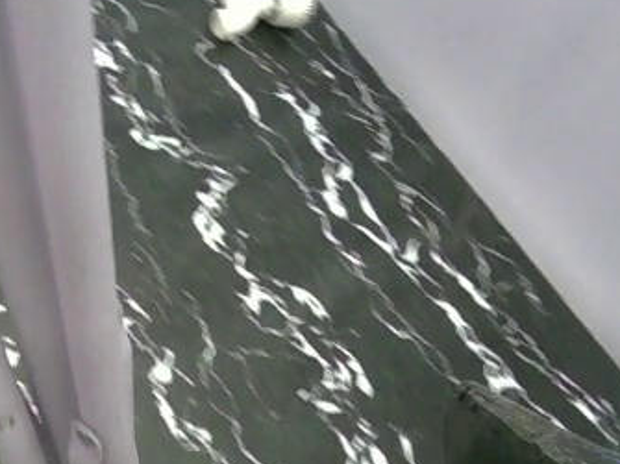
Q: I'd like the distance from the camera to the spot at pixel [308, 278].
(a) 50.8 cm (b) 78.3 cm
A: (a) 50.8 cm
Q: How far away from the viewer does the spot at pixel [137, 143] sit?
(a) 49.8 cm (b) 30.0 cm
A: (a) 49.8 cm
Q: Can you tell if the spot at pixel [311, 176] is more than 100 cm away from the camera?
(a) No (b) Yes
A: (a) No
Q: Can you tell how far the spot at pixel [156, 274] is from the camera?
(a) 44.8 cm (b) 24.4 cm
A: (a) 44.8 cm
